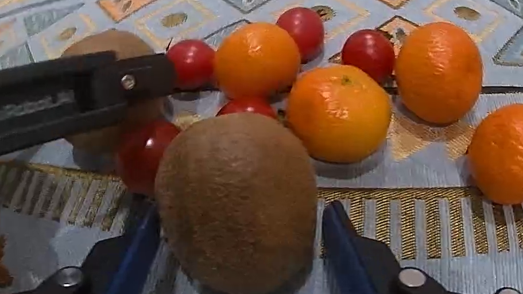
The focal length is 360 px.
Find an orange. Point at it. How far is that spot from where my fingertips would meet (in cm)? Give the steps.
Where the fingertips would meet: at (241, 218), depth ≈ 12.9 cm
Orange: at (339, 111), depth ≈ 13.2 cm
Forward = object depth - fingertip depth = 13.2 - 12.9 = 0.3 cm
Right of the fingertips ≈ 3.7 cm
Down from the fingertips ≈ -4.0 cm
Straight-line distance = sqrt(forward^2 + right^2 + down^2) = sqrt(0.3^2 + 3.7^2 + (-4.0)^2) = 5.5 cm
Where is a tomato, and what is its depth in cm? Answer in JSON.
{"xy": [303, 25], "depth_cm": 18.0}
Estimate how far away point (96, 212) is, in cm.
15.2
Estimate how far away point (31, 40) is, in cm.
27.3
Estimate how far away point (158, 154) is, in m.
0.13
